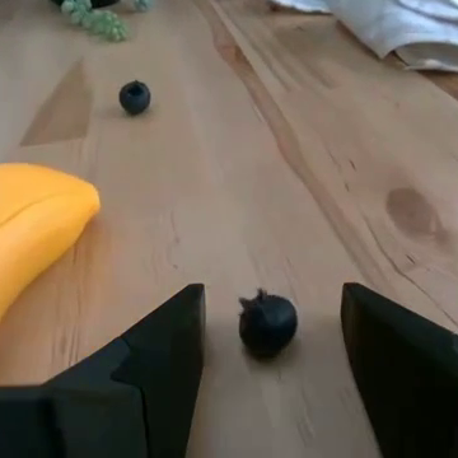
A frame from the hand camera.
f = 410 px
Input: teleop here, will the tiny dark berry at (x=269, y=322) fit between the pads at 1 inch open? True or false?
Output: True.
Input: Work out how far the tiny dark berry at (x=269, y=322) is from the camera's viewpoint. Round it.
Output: 10 centimeters.
